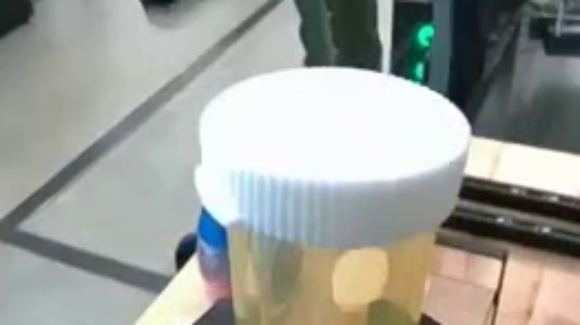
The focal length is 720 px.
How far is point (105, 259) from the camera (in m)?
2.016
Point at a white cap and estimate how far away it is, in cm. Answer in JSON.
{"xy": [335, 142], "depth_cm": 7.4}
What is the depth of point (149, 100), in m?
2.754
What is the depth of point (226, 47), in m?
3.088
